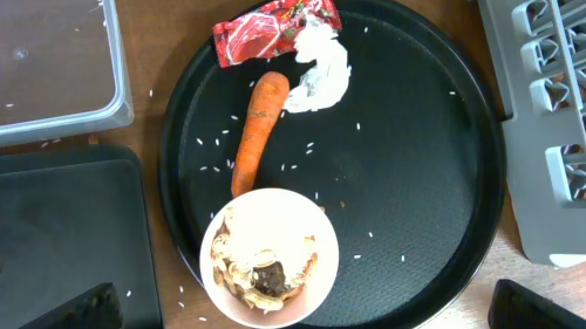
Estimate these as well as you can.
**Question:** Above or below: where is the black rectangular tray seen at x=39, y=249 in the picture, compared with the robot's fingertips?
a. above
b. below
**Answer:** a.

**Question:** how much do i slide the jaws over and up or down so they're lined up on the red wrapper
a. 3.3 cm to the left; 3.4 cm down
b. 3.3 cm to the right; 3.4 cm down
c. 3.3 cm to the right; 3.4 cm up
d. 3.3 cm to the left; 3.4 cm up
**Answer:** d.

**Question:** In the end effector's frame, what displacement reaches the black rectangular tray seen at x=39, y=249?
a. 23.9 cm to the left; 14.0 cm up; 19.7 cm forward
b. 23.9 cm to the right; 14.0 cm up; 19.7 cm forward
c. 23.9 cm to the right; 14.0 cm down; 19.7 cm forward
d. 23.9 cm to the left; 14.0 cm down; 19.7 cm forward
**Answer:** d.

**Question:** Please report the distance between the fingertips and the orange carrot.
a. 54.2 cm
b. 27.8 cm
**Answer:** b.

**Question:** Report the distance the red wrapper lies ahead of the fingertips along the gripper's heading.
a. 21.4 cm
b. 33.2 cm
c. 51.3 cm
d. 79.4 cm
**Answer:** b.

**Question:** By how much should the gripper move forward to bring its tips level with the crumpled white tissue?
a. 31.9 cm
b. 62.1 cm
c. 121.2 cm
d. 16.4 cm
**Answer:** a.

